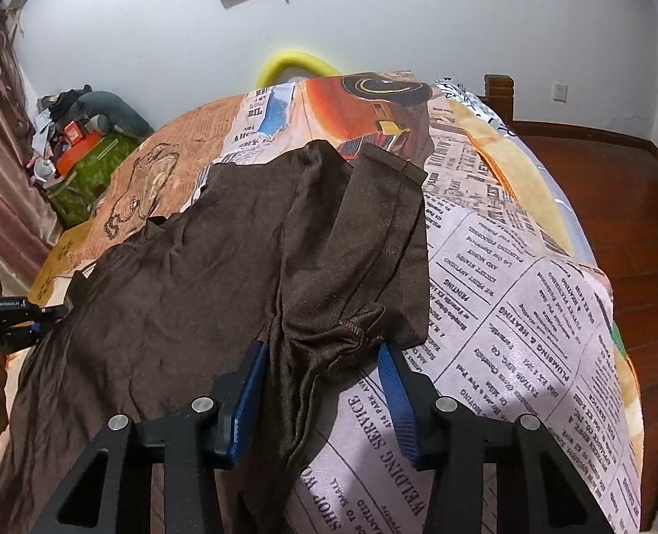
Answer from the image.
Q1. Which object lies further away from the lens, point (x=279, y=63) or point (x=355, y=187)?
(1) point (x=355, y=187)
(2) point (x=279, y=63)
A1. 2

